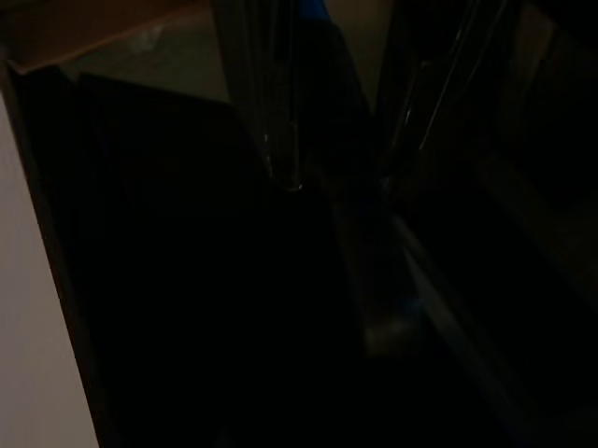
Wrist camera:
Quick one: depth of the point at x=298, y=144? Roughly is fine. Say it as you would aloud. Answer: Eight centimetres.
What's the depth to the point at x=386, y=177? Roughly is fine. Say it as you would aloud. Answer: Eight centimetres.
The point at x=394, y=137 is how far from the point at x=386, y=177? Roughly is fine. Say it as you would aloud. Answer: One centimetre.
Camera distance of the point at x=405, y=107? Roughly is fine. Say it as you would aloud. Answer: Seven centimetres.
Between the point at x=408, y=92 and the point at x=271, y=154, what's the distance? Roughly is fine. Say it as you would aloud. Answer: Three centimetres.
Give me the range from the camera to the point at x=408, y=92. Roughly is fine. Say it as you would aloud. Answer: Seven centimetres.
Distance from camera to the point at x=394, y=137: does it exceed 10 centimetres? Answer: No.
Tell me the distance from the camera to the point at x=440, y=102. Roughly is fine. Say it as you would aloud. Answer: Seven centimetres.
